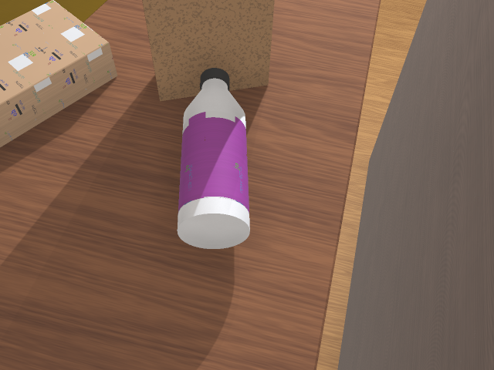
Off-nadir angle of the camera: 35°
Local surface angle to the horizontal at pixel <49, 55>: 0°
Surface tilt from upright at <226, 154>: 67°
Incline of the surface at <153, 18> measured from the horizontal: 90°
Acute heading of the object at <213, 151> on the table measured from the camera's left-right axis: 88°
